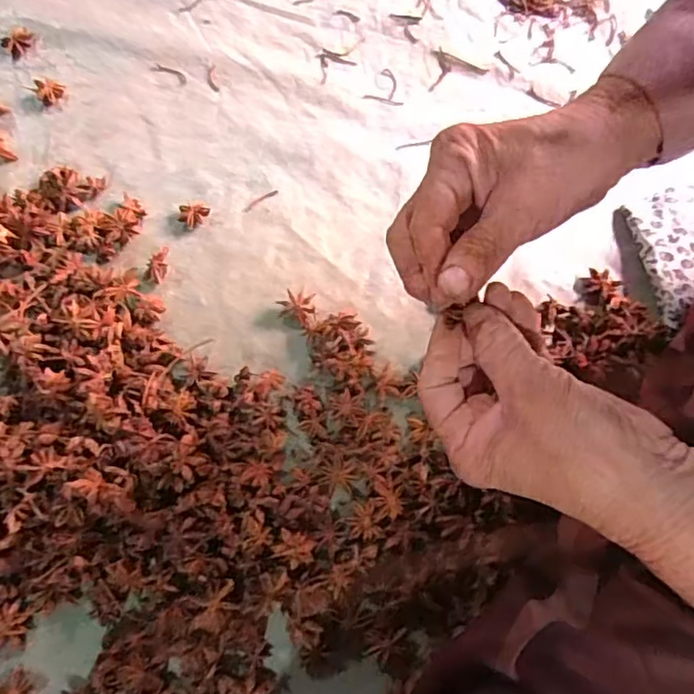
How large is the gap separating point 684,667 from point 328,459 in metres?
0.23

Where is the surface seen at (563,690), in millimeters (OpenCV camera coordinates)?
(84, 134, 224)

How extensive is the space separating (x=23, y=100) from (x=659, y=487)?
559 mm

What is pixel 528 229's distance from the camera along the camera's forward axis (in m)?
0.26

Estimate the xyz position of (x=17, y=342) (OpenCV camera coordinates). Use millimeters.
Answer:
(-225, -3, 392)

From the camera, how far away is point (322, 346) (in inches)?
16.38

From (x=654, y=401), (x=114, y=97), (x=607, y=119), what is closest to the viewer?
(x=607, y=119)

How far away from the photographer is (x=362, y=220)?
0.46m

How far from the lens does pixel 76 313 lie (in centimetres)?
40.1

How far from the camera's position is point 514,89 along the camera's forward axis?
510 millimetres

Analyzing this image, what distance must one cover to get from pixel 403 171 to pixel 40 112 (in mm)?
317

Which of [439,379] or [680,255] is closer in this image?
[439,379]

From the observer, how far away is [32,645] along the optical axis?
36.2 centimetres

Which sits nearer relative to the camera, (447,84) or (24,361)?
(24,361)

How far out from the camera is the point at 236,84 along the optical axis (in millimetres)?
507

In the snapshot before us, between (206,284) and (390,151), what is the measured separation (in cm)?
18.9

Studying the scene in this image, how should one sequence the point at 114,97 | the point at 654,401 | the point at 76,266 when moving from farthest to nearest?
the point at 114,97
the point at 76,266
the point at 654,401

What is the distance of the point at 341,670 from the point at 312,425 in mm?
152

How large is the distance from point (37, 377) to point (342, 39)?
0.39 m

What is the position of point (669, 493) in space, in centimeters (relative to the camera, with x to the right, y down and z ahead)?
(12.5, 5.7, 22.4)

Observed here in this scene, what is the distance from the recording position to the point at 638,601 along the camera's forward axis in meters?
0.24

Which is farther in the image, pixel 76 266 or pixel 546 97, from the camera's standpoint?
pixel 546 97

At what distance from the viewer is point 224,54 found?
51.6 centimetres
